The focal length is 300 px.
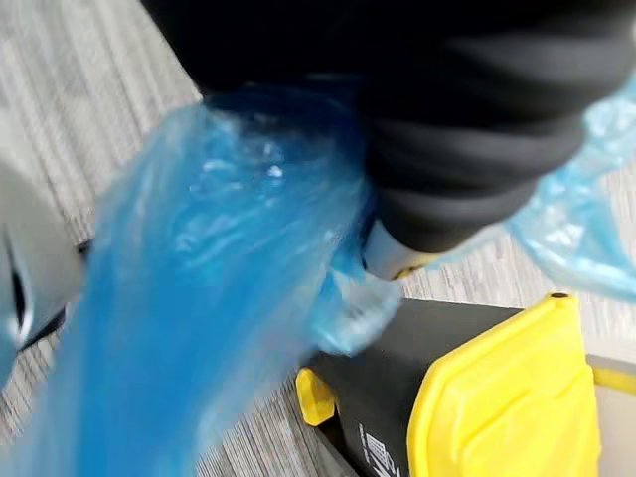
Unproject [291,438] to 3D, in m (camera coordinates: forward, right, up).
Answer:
(0.637, -0.076, -0.410)

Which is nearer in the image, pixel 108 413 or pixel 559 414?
pixel 108 413

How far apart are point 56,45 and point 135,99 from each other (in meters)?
0.136

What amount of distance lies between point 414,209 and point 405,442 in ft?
1.095

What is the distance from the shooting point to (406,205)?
6.5 cm

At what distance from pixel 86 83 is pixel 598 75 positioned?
68.5 centimetres

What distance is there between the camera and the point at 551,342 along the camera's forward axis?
34.0 centimetres

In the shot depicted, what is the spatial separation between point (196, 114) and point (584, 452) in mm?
533

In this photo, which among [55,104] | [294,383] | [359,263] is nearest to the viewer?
[359,263]

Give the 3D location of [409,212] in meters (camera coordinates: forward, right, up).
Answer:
(0.065, 0.018, 0.007)

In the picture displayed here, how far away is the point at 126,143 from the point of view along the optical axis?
52.4 centimetres

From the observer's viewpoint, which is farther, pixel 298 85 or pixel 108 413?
pixel 108 413

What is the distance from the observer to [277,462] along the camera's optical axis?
622mm

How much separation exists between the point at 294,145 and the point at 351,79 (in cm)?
2.8

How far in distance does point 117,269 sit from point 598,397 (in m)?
0.600

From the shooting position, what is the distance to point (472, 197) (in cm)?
5.8

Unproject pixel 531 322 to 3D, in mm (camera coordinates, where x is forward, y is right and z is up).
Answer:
(355, 241, -91)

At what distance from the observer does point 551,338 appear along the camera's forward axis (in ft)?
1.125

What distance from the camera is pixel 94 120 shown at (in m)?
0.505

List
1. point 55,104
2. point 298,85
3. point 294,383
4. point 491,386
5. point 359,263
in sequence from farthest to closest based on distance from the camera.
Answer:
point 294,383 → point 55,104 → point 491,386 → point 359,263 → point 298,85

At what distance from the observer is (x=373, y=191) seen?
78 mm

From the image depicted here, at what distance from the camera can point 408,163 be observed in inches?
2.24

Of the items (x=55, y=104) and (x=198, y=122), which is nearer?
(x=198, y=122)
